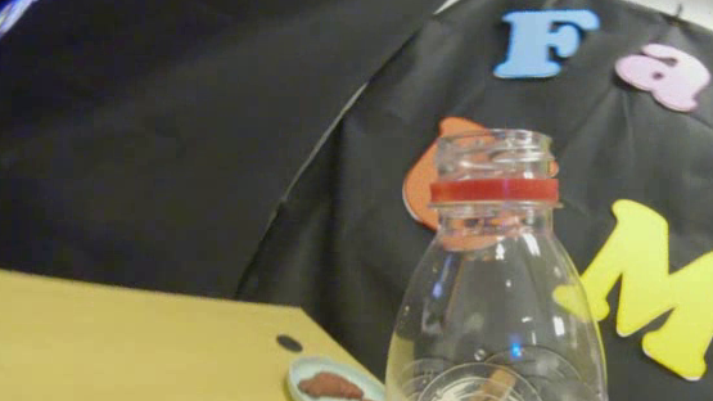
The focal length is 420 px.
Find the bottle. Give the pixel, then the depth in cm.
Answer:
[495, 395], 8.0 cm

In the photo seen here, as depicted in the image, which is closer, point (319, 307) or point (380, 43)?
point (319, 307)

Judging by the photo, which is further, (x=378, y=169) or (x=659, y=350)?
(x=378, y=169)

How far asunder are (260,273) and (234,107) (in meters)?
0.527

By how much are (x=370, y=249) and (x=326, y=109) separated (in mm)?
534

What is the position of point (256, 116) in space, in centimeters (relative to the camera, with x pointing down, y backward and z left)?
(-27.4, -113.2, 28.7)

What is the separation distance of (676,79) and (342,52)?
36.84 inches

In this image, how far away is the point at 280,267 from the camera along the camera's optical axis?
113.6cm

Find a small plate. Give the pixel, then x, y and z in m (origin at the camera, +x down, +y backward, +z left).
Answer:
(337, 395), at (0.363, -0.640, 0.050)

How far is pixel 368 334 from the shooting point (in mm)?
885

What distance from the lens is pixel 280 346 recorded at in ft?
2.521

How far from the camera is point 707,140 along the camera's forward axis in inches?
28.86

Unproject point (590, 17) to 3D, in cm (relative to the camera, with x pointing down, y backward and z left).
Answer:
(-74.4, -111.1, -65.4)

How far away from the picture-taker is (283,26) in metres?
1.108

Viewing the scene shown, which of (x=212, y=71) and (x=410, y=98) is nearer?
(x=212, y=71)

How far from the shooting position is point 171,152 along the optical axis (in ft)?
3.365

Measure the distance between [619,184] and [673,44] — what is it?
0.642 metres

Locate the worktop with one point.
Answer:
(85,395)

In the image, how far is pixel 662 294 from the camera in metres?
0.620

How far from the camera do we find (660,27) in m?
0.982
